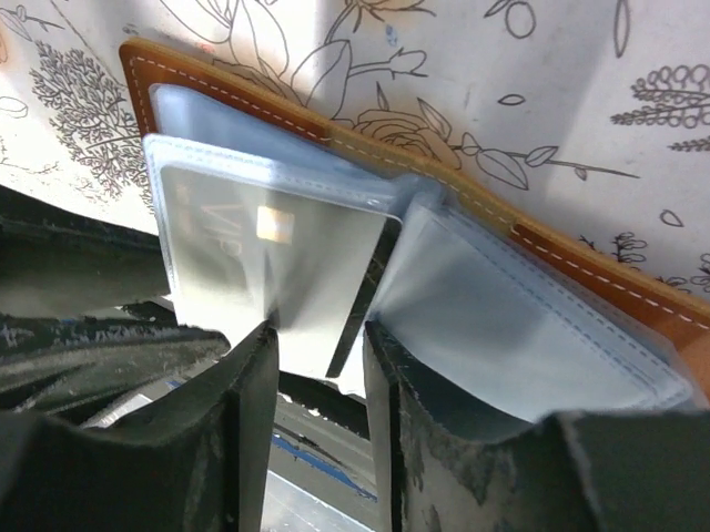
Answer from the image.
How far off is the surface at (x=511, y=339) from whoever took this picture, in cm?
11.0 cm
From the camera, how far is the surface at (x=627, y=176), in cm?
8.8 cm
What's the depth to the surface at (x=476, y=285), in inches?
4.2 in
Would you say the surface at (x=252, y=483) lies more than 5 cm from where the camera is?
yep
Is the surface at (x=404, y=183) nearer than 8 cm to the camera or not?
nope
